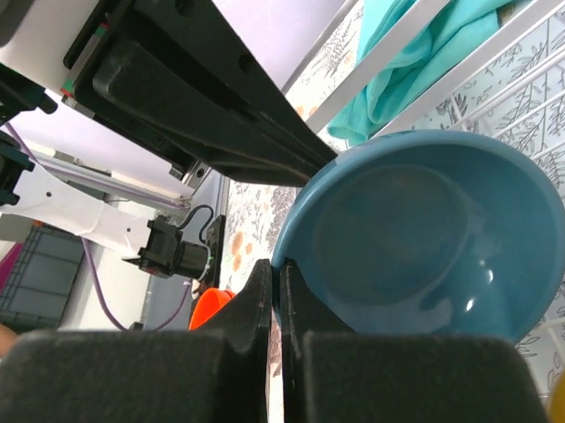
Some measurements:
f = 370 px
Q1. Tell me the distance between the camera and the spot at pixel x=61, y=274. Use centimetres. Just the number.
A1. 222.3

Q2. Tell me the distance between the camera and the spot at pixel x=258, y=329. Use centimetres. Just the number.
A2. 7.6

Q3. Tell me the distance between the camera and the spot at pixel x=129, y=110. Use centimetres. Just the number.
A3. 13.4

